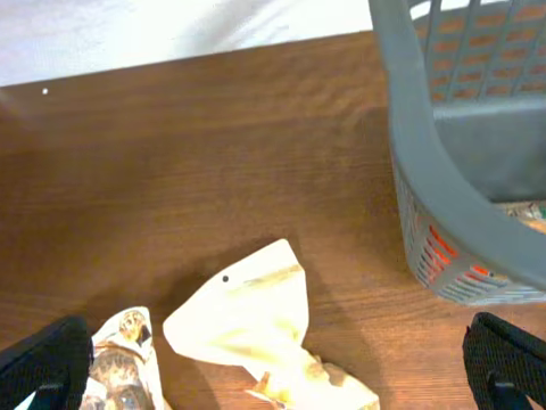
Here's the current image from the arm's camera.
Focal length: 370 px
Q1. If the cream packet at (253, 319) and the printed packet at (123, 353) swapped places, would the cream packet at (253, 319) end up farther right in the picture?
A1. no

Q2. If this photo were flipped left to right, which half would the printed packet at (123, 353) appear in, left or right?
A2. right

